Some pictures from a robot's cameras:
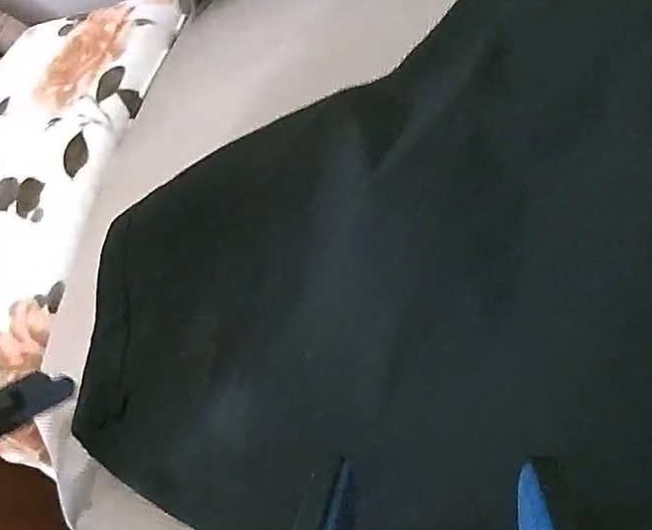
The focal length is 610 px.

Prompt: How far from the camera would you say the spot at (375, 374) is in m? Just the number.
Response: 0.201

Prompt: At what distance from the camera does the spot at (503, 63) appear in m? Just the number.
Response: 0.202

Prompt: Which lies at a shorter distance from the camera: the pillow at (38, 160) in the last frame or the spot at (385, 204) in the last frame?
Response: spot at (385, 204) in the last frame

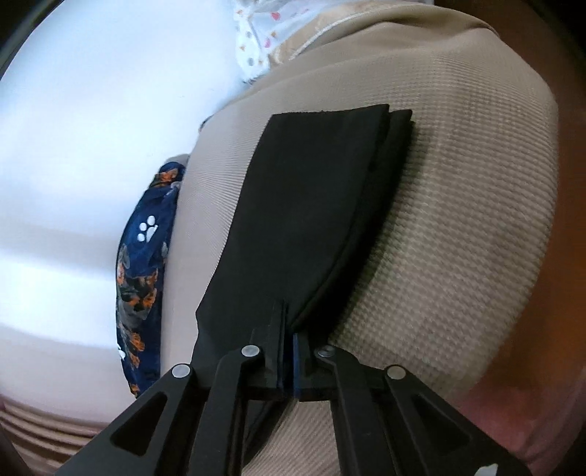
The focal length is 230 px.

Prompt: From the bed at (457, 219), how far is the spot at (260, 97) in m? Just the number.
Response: 0.269

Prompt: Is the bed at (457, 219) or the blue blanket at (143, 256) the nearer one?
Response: bed

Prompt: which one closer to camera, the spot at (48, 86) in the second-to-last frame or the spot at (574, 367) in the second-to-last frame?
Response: spot at (574, 367) in the second-to-last frame

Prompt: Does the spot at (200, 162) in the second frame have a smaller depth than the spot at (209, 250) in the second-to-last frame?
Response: no

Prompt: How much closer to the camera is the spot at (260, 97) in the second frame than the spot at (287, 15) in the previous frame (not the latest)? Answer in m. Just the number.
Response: 0.212

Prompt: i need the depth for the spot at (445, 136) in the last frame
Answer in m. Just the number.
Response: 0.072

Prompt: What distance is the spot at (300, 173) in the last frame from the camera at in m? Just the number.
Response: 0.131

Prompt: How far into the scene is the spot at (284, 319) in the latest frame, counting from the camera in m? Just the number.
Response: 0.101

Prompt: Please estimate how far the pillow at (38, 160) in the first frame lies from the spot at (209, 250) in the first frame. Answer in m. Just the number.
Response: 0.496

